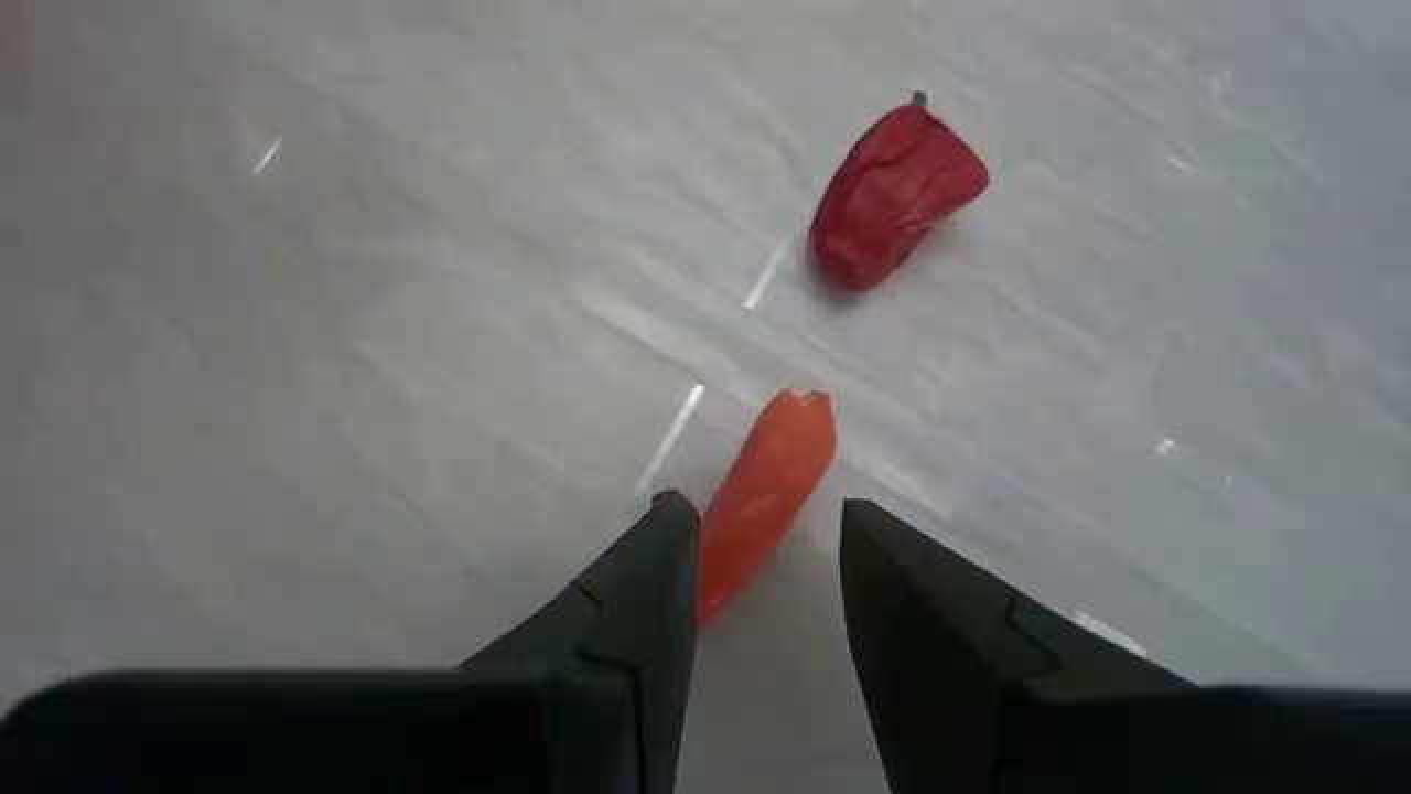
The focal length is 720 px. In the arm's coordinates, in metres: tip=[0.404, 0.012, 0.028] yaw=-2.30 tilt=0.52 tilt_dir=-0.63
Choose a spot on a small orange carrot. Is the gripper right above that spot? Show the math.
Small orange carrot: pixel (772, 466)
Where the gripper would land: (773, 522)
Error right in the image ~ 0.001 m
Error up in the image ~ 0.010 m
Image right, in the arm's axes = (cos(yaw), sin(yaw)) = (cos(-2.30), sin(-2.30)) = (-0.666, -0.746)
Image up, in the arm's axes = (-sin(yaw), cos(yaw)) = (0.746, -0.666)
Move = error right * image right + error up * image up = 0.001 * (-0.666, -0.746) + 0.010 * (0.746, -0.666) = (0.007, -0.007) m
New position = tip + move = (0.404, 0.012) + (0.007, -0.007) = (0.411, 0.005) m
Length of the move = sqrt(0.007**2 + (-0.007)**2) = 0.010 m
Lined up (within 0.02 m)? 0.010 < 0.02, so yes
